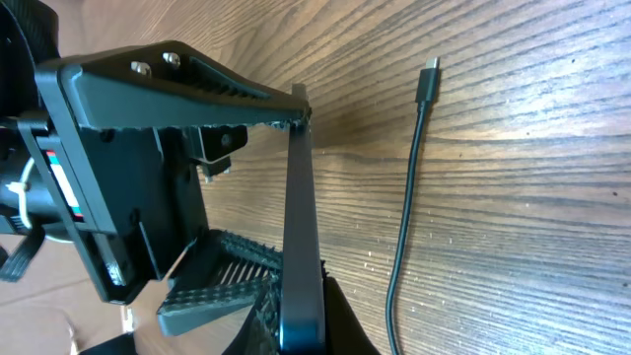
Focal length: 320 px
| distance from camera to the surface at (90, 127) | 10.8 centimetres |
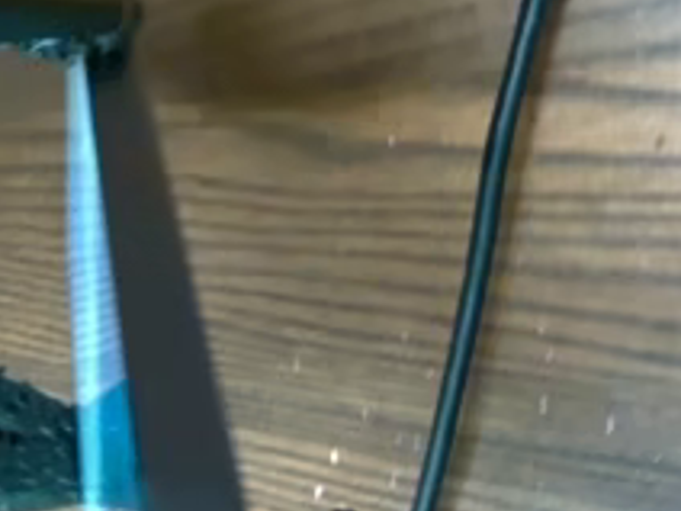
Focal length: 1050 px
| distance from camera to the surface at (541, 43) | 20.9 centimetres |
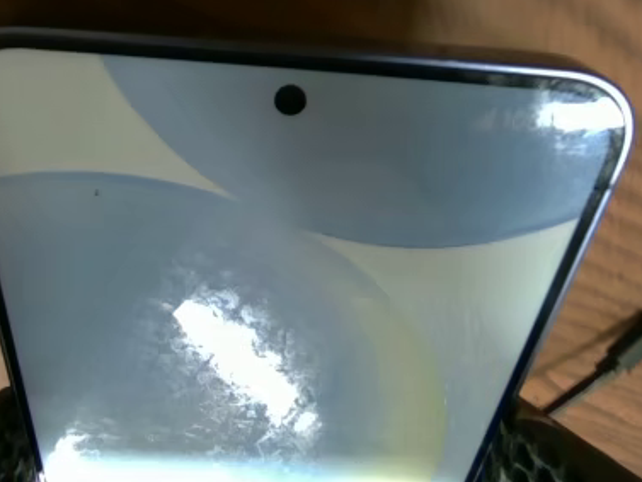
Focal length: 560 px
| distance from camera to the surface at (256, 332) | 7.4 centimetres |
